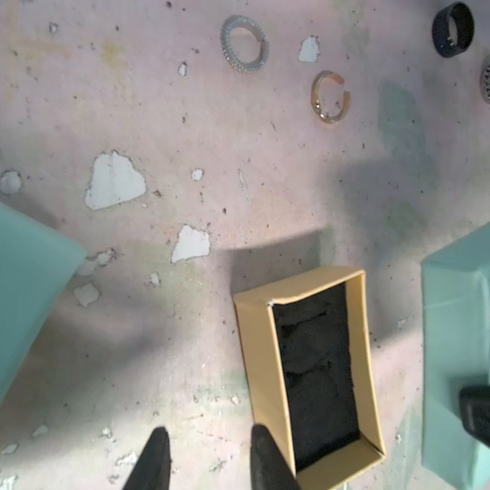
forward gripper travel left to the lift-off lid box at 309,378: 0.04 m
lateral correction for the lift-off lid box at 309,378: right
